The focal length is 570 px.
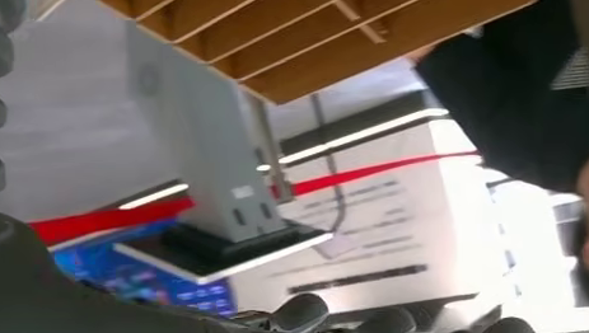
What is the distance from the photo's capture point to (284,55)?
38.4 cm

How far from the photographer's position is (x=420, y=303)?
5362mm

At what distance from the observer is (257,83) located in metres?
0.428

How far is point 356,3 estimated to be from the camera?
0.341 meters

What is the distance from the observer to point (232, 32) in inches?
14.67
